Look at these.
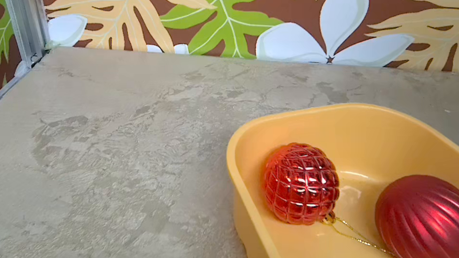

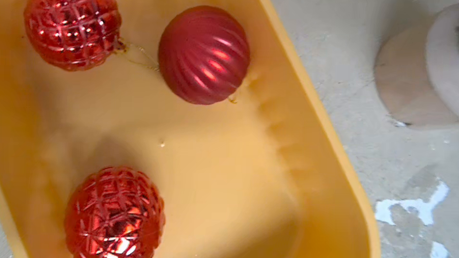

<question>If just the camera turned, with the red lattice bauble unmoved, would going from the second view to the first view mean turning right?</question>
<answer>no</answer>
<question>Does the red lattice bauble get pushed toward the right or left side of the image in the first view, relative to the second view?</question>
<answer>right</answer>
